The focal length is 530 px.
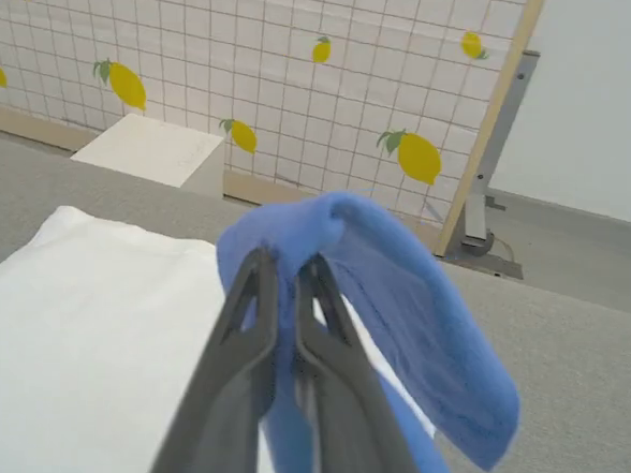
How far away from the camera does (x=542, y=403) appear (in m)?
0.379

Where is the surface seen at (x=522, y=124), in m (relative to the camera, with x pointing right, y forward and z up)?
(0.383, 1.016, 0.208)

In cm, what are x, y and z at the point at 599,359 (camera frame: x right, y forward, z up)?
(21.6, 42.6, -9.4)

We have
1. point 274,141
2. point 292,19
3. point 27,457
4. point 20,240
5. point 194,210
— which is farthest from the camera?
point 274,141

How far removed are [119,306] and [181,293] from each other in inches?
1.81

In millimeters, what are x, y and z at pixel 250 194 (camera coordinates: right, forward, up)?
(-135, 1090, 86)

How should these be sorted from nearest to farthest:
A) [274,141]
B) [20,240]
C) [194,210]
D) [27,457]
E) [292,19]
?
[27,457]
[20,240]
[194,210]
[292,19]
[274,141]

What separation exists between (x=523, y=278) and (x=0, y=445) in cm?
94.0

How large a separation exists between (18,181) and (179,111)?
0.582 m

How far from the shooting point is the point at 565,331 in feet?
1.463

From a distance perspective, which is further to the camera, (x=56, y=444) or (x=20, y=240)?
(x=20, y=240)

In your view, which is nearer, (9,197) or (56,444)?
(56,444)

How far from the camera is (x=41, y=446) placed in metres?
0.292

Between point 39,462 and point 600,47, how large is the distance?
98.3 centimetres

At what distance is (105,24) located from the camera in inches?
37.84

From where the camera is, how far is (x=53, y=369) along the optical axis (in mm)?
328

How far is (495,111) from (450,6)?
18.2 cm

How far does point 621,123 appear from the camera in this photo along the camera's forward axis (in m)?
0.972

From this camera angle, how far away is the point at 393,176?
0.996 m

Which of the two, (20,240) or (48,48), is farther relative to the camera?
(48,48)

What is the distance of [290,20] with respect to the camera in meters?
0.870

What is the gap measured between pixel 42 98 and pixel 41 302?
926 mm

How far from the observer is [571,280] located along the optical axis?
1.058m
